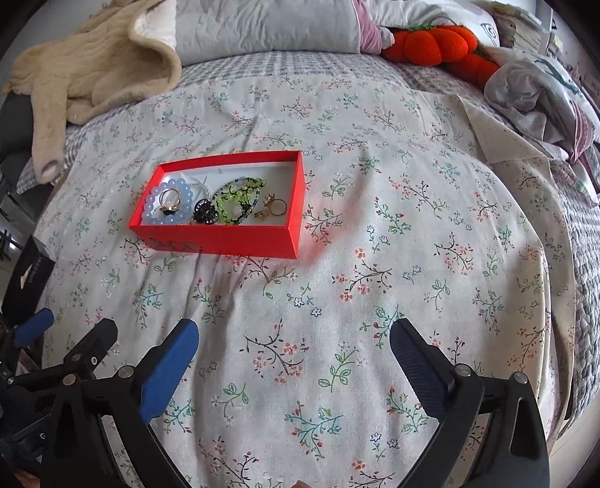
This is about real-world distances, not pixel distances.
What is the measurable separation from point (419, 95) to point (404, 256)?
387 mm

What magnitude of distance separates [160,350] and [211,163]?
21.8cm

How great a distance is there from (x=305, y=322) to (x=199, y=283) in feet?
0.382

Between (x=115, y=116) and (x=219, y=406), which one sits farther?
(x=115, y=116)

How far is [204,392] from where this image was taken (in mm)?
164

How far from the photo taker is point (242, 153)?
0.761 feet

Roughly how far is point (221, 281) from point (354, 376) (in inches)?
6.06

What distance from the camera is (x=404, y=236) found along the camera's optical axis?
239mm

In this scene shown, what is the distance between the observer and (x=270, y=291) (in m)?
0.210

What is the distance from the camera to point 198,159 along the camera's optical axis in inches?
9.43

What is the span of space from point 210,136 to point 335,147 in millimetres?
228

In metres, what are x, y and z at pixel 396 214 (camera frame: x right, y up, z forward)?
(0.110, 0.035, 0.254)

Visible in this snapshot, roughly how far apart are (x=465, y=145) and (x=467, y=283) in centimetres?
30.5

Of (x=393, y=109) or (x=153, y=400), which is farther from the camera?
(x=393, y=109)

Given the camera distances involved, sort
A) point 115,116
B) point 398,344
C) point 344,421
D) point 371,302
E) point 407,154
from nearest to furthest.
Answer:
1. point 398,344
2. point 344,421
3. point 371,302
4. point 407,154
5. point 115,116

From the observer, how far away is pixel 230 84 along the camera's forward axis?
1.293 ft

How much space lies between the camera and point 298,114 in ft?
1.286

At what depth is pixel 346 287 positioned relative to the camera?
0.701ft

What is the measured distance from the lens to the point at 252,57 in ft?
1.732

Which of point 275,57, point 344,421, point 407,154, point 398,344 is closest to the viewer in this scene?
point 398,344

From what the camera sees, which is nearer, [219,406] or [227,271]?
[219,406]

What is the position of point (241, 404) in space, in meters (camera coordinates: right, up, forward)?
(-0.048, -0.130, 0.156)

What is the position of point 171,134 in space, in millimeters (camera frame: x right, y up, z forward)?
(-263, 228, 398)
